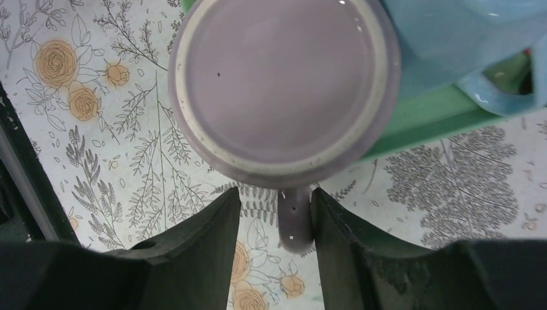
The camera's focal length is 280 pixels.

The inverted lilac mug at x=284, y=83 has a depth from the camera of 119 millimetres.
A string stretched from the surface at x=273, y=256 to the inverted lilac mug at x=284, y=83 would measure 148 millimetres.
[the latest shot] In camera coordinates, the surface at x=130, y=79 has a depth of 224 millimetres.
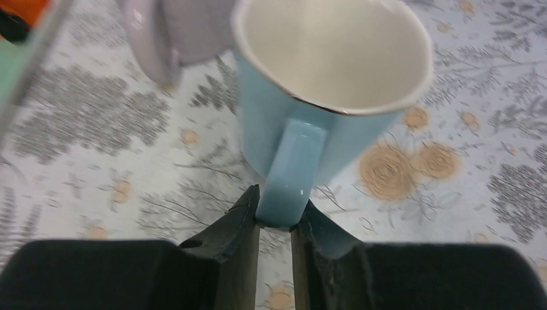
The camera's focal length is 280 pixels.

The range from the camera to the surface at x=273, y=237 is 192 millimetres.
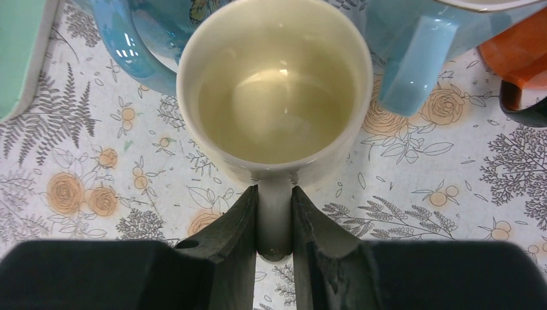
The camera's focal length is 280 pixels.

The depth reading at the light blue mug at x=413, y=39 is 110 millimetres.
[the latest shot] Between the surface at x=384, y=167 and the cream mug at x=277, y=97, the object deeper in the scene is the surface at x=384, y=167.
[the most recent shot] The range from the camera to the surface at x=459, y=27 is 107 millimetres.
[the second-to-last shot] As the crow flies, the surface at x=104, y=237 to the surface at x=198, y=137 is 96 millimetres.
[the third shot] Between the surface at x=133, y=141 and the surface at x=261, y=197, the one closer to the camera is the surface at x=261, y=197.
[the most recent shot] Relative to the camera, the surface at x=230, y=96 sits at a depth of 164 millimetres.
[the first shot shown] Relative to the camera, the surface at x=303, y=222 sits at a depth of 138 millimetres.
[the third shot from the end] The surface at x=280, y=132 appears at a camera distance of 118 millimetres.
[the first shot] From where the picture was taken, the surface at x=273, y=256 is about 219 millimetres away.
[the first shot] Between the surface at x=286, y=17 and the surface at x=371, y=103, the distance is 52 millimetres.
